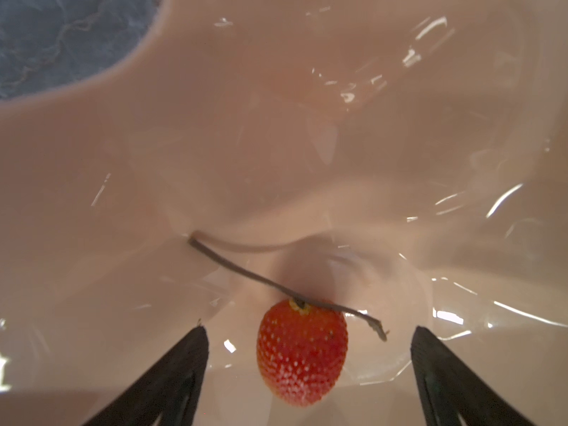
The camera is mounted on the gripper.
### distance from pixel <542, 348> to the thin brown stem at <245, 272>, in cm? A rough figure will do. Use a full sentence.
Measured in 3D, the distance from pixel <542, 348> to the thin brown stem at <245, 272> is 15 cm.

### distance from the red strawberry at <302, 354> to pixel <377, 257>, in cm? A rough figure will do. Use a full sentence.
Measured in 3D, the distance from the red strawberry at <302, 354> to pixel <377, 257> is 5 cm.

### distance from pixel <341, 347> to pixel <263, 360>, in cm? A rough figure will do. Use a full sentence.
Measured in 3D, the distance from pixel <341, 347> to pixel <263, 360> is 4 cm.

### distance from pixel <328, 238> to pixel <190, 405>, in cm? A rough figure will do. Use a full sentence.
Measured in 3D, the distance from pixel <328, 238> to pixel <190, 405> is 8 cm.

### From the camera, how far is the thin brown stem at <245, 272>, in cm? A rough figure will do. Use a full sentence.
The camera is separated from the thin brown stem at <245, 272> by 12 cm.

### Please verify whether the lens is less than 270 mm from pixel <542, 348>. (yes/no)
yes

